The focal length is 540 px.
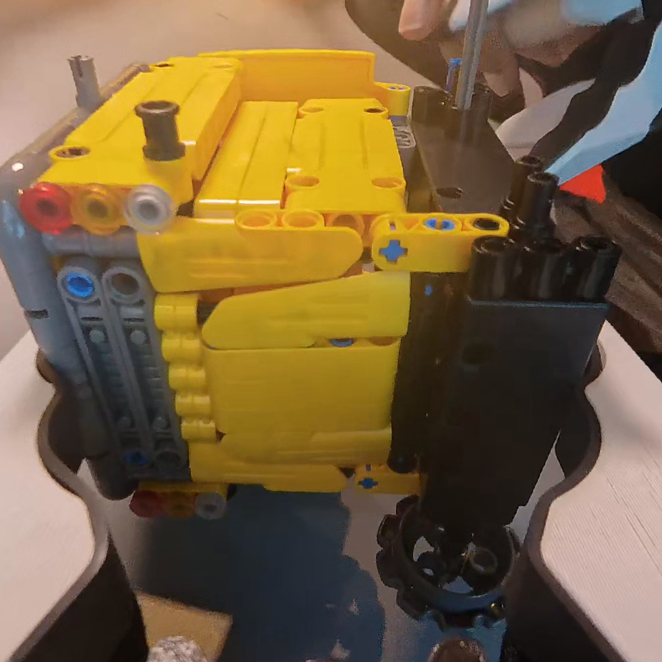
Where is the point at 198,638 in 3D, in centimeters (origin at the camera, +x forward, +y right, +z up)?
(14.4, -3.7, -8.4)

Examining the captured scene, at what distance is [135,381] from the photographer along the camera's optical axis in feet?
0.352

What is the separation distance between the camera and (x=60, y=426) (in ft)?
0.311

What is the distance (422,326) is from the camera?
0.335 feet

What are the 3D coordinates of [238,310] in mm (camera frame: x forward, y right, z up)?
(98, -17, 3)

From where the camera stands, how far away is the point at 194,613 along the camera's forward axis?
0.485 ft

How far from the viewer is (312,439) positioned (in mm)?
116

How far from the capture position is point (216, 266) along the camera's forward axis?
95 millimetres

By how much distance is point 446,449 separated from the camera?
0.109 meters

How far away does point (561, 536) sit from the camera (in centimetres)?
7.2

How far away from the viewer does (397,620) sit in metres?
0.176

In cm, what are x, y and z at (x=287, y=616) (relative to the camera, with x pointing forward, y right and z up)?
(16.0, -1.3, -8.7)
